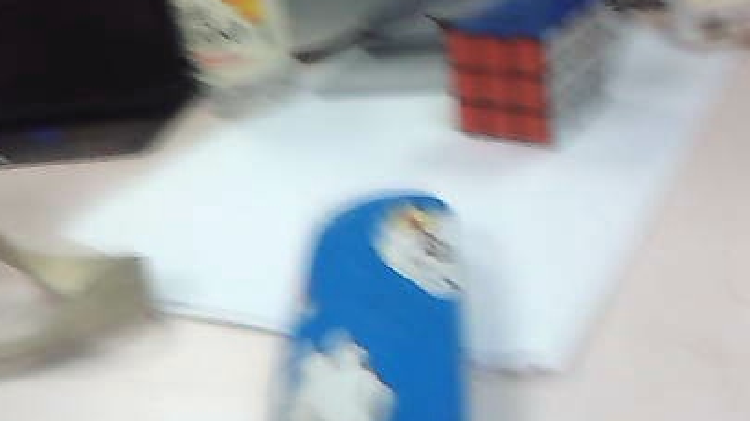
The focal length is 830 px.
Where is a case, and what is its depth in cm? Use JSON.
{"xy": [375, 350], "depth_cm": 27.2}
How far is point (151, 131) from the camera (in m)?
0.575
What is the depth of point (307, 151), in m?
0.487
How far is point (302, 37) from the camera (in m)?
0.635
